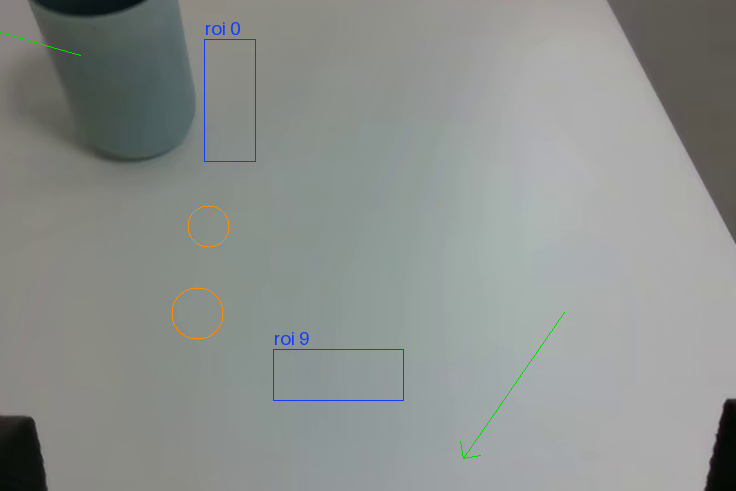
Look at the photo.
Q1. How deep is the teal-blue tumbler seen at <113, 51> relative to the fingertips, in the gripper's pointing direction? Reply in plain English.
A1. Ignoring sideways offset, the teal-blue tumbler seen at <113, 51> is ahead of the fingertips along the tool axis by 0.317 meters.

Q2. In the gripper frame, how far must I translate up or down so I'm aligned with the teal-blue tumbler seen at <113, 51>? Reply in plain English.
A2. In the tool frame, the up-or-down offset from the tool line to the teal-blue tumbler seen at <113, 51> is 0.019 meters up.

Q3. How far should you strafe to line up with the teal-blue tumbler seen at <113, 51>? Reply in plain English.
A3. The TCP must translate sideways to align with the teal-blue tumbler seen at <113, 51>, by 0.111 meters to the left.

